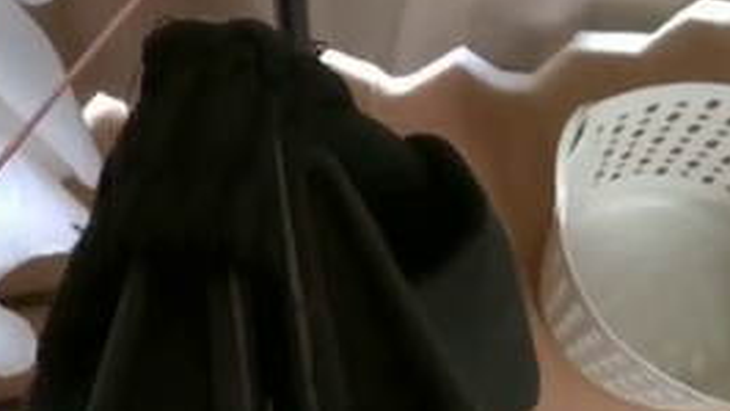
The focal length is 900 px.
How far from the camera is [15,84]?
0.766m

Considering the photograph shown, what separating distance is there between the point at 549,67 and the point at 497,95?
0.329 ft

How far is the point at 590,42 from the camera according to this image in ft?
5.153

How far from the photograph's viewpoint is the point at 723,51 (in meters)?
1.593

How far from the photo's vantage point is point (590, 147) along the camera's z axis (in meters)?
1.255

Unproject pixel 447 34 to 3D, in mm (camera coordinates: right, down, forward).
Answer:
(120, -261, 1421)

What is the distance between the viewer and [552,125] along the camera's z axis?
5.034 ft

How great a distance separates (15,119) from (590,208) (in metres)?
0.917

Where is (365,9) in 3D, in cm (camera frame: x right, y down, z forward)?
(-0.3, -27.9, 130.3)

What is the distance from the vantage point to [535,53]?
60.33 inches

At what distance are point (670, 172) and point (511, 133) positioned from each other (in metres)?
0.247

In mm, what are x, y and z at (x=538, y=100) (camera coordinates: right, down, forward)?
(275, -171, 1551)

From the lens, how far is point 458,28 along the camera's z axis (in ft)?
4.652

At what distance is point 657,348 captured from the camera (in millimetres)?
1395

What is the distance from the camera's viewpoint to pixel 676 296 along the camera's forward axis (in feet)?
4.668
